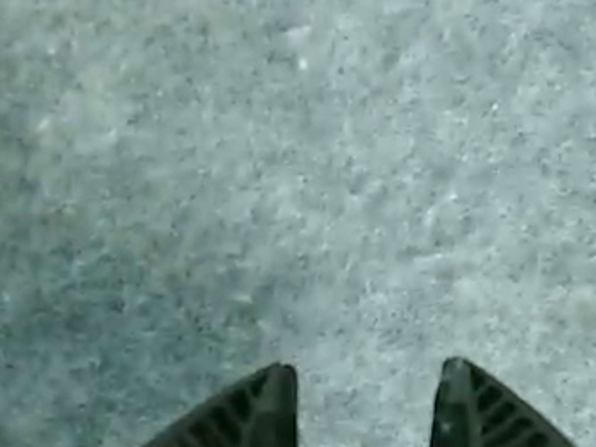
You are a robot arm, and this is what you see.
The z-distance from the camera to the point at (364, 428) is 16.7 cm.
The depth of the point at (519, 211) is 17.2 cm.
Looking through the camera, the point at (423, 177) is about 17.5 cm away.
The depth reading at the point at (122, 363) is 17.2 cm.
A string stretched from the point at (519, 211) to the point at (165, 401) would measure 8.6 cm.
